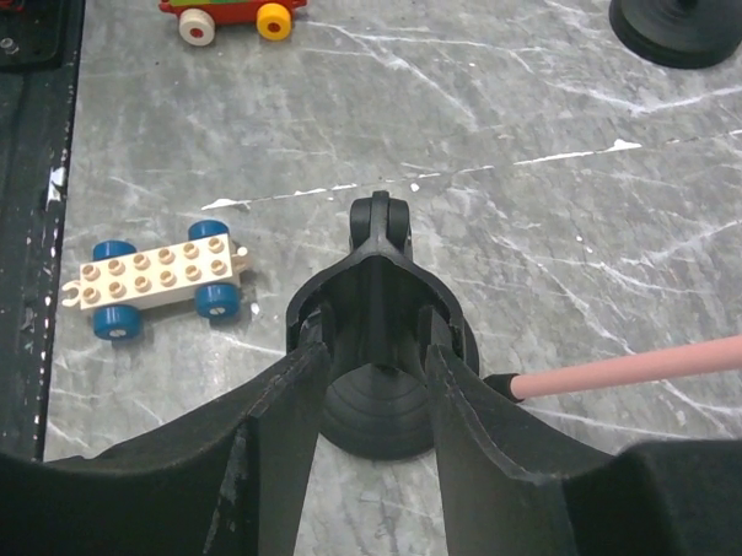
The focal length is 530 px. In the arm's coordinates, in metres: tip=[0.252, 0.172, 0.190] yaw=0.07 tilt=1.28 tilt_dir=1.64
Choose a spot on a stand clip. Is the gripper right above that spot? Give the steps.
Stand clip: at (376, 287)
Where the gripper would land: (385, 443)
Offset right in the picture ≈ 0.002 m
Offset up in the picture ≈ 0.023 m
Picture right, in the arm's axes = (cos(yaw), sin(yaw)) = (cos(0.07), sin(0.07)) = (0.998, 0.070)
Picture up, in the arm's axes = (-sin(yaw), cos(yaw)) = (-0.070, 0.998)
Move = offset right × picture right + offset up × picture up = 0.002 × (0.998, 0.070) + 0.023 × (-0.070, 0.998) = (0.000, 0.023) m
Target = tip + move = (0.252, 0.172) + (0.000, 0.023) = (0.252, 0.195) m
Distance to move = √(0.000² + 0.023²) = 0.023 m
Lined up (within 0.02 m)? 0.023 ≥ 0.02, so no
